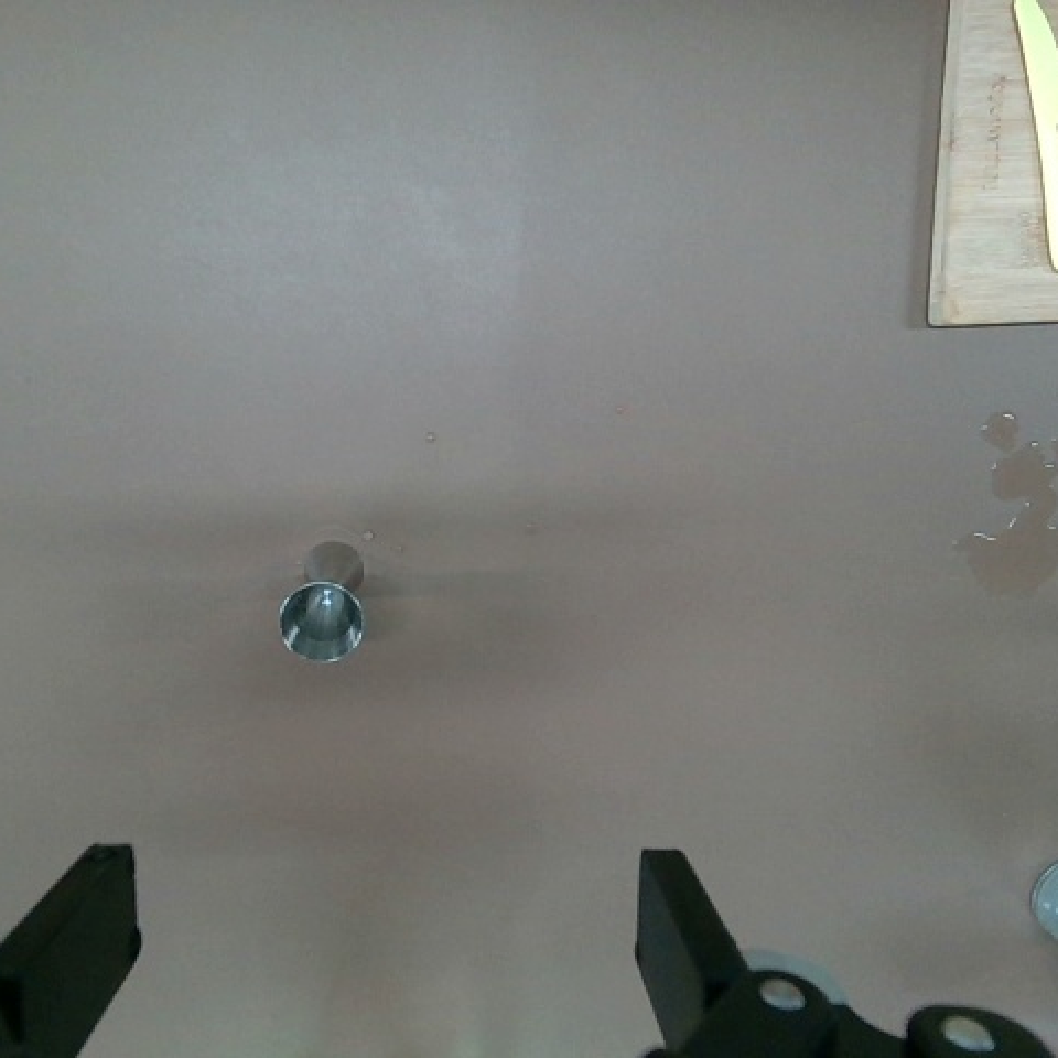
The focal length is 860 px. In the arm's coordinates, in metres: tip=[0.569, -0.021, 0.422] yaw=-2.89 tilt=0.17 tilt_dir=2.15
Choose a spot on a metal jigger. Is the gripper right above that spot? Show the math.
Metal jigger: at (322, 618)
Going straight down, the gripper lands at: (393, 472)
Offset right in the picture ≈ -0.044 m
Offset up in the picture ≈ -0.071 m
Picture right, in the arm's axes = (cos(yaw), sin(yaw)) = (cos(-2.89), sin(-2.89)) = (-0.969, -0.249)
Picture up, in the arm's axes = (-sin(yaw), cos(yaw)) = (0.249, -0.969)
Move = offset right × picture right + offset up × picture up = -0.044 × (-0.969, -0.249) + (-0.071) × (0.249, -0.969) = (0.025, 0.080) m
Goal = tip + move = (0.569, -0.021) + (0.025, 0.080) = (0.594, 0.059) m
Length of the move = √(0.025² + 0.080²) = 0.084 m
Lined up (within 0.02 m)? 0.084 ≥ 0.02, so no
